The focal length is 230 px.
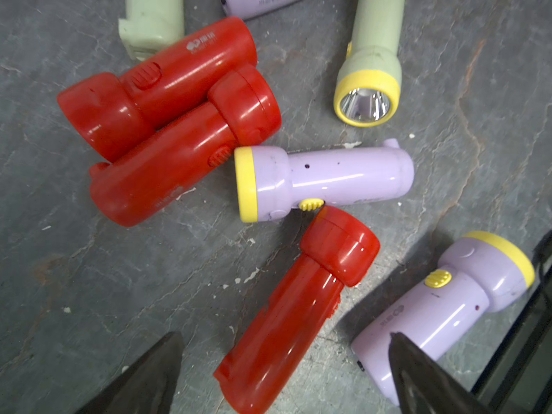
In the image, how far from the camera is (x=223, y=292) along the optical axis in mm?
165

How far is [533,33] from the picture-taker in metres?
0.222

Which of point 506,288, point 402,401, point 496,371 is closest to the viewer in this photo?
point 402,401

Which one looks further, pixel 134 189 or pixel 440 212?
pixel 440 212

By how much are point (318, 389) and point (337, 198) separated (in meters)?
0.126

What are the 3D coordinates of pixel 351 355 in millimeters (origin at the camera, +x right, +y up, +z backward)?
(55, -101, -165)

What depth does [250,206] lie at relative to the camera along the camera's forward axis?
0.447 feet

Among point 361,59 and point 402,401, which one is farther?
point 361,59

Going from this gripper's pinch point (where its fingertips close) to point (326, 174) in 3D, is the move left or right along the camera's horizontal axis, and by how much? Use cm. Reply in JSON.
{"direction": "right", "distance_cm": 2.8}

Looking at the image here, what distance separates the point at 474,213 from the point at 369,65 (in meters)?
0.146

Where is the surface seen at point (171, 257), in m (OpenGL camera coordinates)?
(-0.073, -0.034, -0.165)

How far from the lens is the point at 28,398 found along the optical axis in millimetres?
147

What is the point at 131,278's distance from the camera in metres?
0.161

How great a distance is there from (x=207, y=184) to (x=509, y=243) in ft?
0.679

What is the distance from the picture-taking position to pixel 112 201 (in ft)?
0.447

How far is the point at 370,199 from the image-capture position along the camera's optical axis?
15.6 centimetres

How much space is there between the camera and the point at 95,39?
18.5 cm

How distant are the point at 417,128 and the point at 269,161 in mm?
146

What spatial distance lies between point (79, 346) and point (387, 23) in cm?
29.4

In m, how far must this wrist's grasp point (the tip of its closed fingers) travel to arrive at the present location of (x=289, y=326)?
0.039

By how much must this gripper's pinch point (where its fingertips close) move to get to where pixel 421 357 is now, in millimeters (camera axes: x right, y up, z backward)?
(43, 5, 22)

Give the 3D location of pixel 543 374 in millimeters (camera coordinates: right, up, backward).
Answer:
(210, -123, -170)

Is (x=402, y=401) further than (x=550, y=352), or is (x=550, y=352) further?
(x=550, y=352)

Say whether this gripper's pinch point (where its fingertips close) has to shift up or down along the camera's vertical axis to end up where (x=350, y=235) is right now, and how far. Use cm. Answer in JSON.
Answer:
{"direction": "up", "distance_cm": 3.6}

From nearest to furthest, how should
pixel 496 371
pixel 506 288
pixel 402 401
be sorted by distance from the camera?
pixel 402 401
pixel 506 288
pixel 496 371

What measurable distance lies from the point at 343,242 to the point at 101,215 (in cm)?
16.5

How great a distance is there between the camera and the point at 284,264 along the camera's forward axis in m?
0.171
